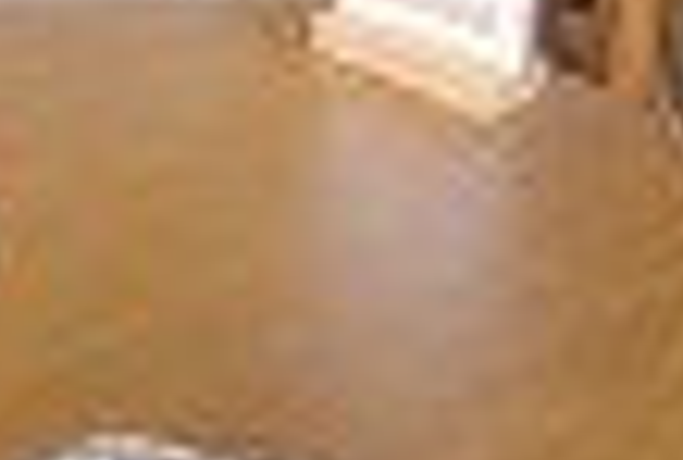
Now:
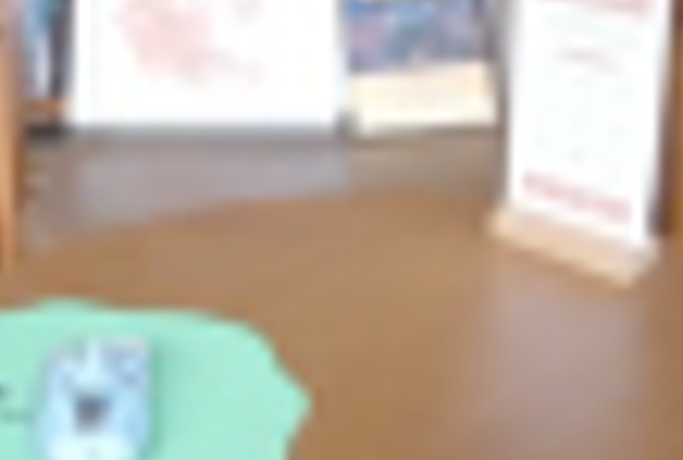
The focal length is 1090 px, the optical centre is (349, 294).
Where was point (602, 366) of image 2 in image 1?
[423, 227]
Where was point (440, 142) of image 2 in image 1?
out of view
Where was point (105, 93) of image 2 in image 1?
out of view
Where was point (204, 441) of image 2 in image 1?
out of view
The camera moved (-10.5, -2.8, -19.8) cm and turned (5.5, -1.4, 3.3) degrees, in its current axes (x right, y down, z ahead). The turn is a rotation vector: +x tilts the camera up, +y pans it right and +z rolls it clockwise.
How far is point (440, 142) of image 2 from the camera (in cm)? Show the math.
In image 1: out of view, so can't triangulate
Depth ~ 112.9 cm
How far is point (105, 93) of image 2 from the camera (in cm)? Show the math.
In image 1: out of view, so can't triangulate
Depth ~ 115.8 cm
